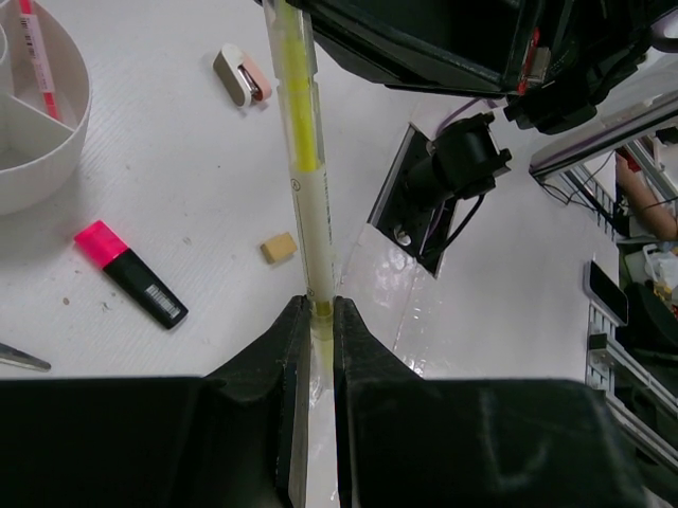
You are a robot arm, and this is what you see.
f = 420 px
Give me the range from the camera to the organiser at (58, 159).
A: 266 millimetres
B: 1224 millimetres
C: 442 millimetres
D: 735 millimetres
A

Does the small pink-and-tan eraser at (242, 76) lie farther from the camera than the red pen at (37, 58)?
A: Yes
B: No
A

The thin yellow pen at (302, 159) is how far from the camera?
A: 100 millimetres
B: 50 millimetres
A

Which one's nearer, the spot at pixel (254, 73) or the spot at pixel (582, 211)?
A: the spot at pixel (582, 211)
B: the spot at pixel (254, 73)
B

